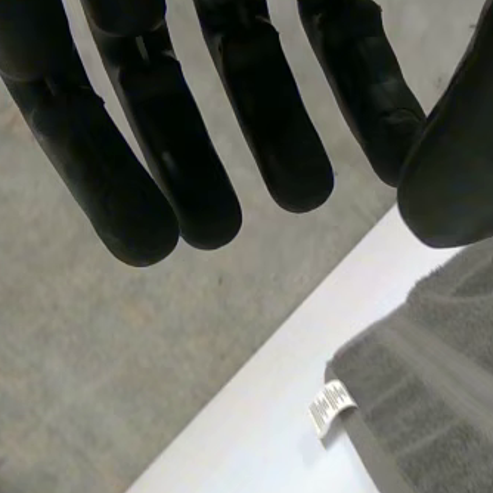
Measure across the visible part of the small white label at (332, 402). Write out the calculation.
Physical size ~ 4.4 cm
Endpoints: (313, 422), (346, 389)
Apparent size = sqrt((346 - 313)**2 + (422 - 389)**2) = 47 px
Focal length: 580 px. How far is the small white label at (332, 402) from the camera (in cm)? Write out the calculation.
Distance from the camera = focal length * physical size / apparent size = 580 * 4.4 / 47 = 54.3 cm
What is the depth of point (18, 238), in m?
0.664
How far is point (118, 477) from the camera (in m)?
0.715
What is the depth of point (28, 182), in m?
0.664
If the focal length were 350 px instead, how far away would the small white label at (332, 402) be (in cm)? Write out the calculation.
Distance from the camera = focal length * physical size / apparent size = 350 * 4.4 / 47 = 32.8 cm
